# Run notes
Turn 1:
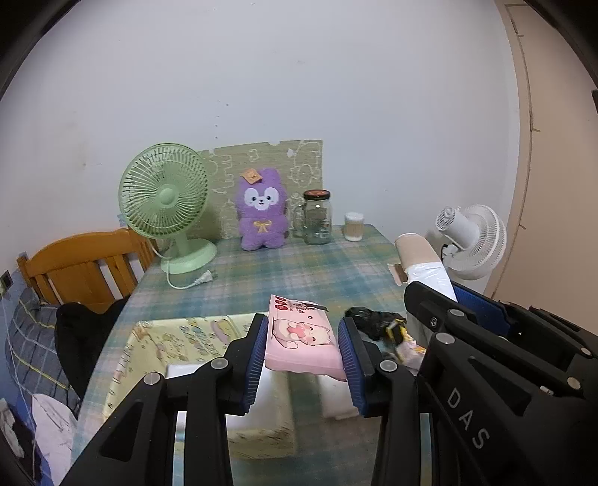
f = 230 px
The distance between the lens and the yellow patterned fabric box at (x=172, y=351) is 27.3 centimeters.
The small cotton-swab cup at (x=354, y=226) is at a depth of 62.7 centimeters.
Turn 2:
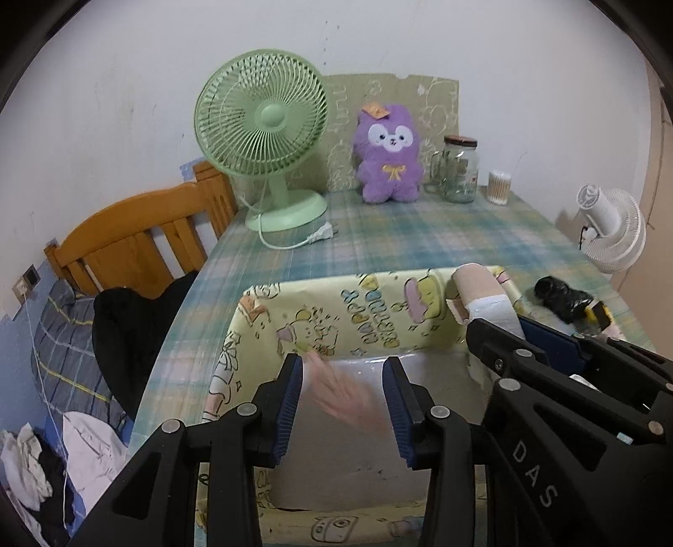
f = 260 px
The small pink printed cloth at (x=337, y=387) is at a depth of 20.5 centimeters.
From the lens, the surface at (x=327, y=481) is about 15.1 centimeters away.
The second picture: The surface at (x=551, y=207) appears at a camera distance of 59.5 centimeters.
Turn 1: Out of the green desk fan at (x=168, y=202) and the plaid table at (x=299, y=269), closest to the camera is the green desk fan.
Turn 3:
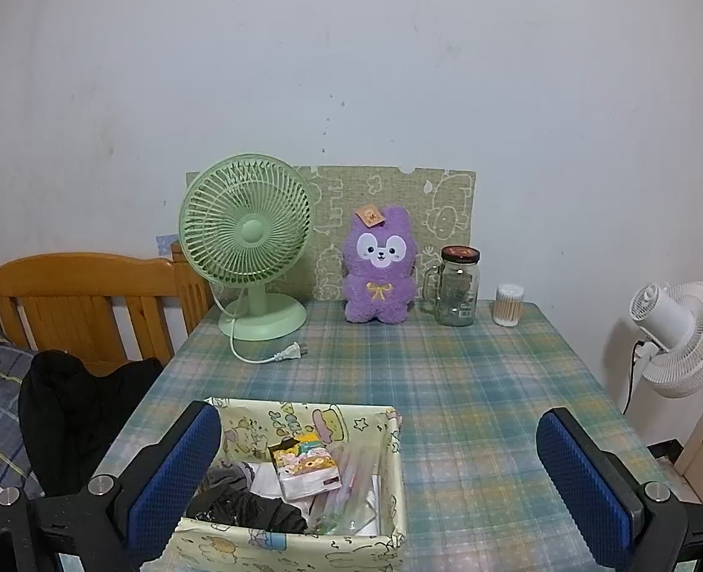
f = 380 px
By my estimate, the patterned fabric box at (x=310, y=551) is 21.9 centimeters from the camera.
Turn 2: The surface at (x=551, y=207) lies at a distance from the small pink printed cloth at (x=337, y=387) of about 87.1 centimeters.
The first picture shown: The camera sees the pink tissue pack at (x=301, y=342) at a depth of 11.2 centimeters.
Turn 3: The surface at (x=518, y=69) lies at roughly 62.3 centimeters from the camera.
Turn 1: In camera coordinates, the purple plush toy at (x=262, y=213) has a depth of 58.3 centimeters.
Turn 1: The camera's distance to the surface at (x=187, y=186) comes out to 43.2 centimeters.
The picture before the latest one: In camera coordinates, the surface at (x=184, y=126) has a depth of 43.1 centimeters.
